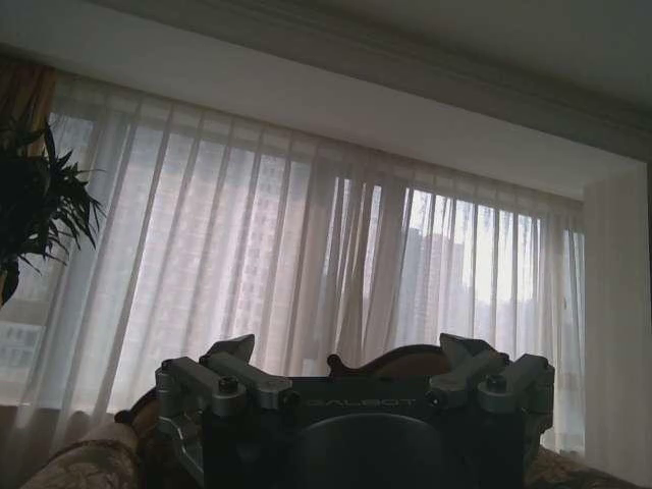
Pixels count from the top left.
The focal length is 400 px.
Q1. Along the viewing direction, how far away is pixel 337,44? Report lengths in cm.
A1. 182 cm

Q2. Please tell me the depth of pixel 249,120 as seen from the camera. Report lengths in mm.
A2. 2588 mm

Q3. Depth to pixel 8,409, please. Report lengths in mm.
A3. 2034 mm

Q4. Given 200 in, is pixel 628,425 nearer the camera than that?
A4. yes

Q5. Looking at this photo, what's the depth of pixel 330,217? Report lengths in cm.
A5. 264 cm

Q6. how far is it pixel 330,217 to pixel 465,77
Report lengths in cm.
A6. 114 cm

